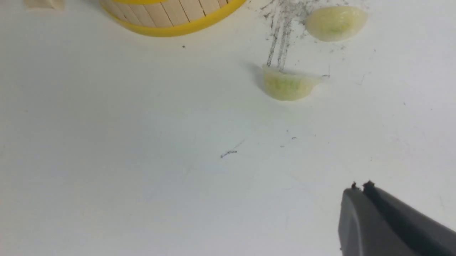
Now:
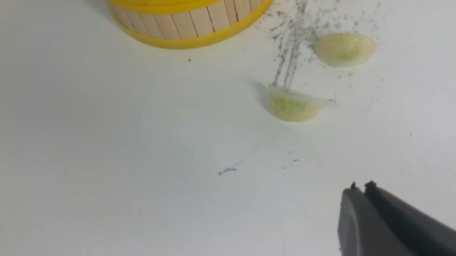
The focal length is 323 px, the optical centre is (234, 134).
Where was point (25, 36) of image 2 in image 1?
[21, 35]
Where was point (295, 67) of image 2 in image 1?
[287, 45]
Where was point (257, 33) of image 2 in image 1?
[248, 13]
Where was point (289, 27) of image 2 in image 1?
[279, 4]
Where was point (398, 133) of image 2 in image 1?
[391, 103]
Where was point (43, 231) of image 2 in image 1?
[62, 222]
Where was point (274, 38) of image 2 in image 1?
[265, 17]
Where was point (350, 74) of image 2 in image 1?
[342, 47]
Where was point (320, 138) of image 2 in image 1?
[315, 114]
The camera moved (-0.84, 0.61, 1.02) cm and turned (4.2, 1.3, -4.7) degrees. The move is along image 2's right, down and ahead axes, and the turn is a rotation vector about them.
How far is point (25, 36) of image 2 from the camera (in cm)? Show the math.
In image 1: (21, 35)
Lens distortion: small
Corrected for the turn = (21, 35) rotated by (-4.2, -1.3, 4.7) degrees = (23, 42)
Parallax in y = 42 − 36 = 6 px, too small to triangulate
Estimated depth ≈ 42.1 cm
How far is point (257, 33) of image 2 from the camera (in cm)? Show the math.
In image 1: (248, 13)
Lens distortion: small
Corrected for the turn = (248, 13) rotated by (-4.2, -1.3, 4.7) degrees = (249, 41)
Parallax in x = 249 − 257 = -8 px, too small to triangulate
Estimated depth ≈ 36.2 cm
